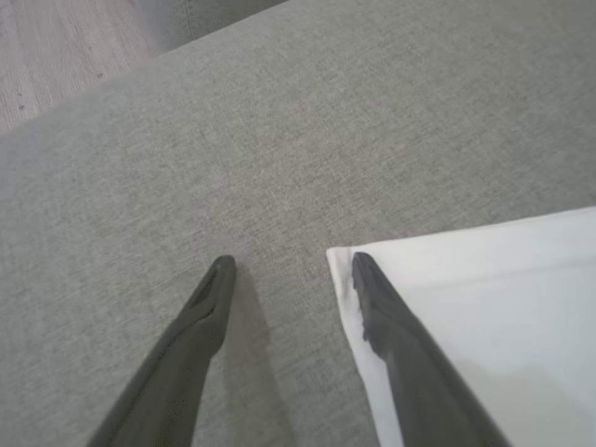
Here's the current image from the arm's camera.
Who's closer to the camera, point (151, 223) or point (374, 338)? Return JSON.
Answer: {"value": "point (374, 338)"}
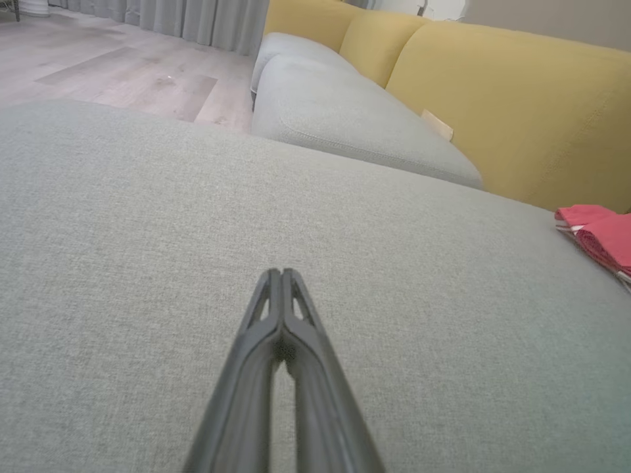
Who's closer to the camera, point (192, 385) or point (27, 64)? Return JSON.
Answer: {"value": "point (192, 385)"}
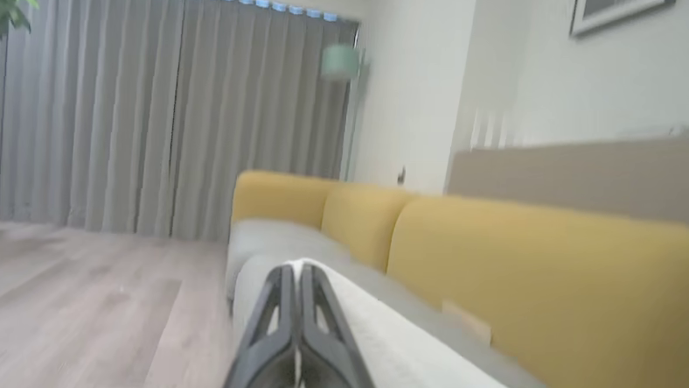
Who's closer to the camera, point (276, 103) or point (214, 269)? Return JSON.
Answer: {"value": "point (214, 269)"}
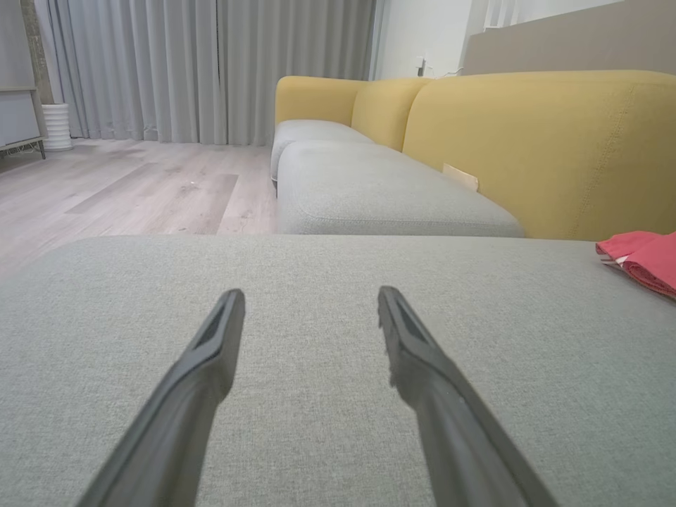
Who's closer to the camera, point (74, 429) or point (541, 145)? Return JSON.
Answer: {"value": "point (74, 429)"}
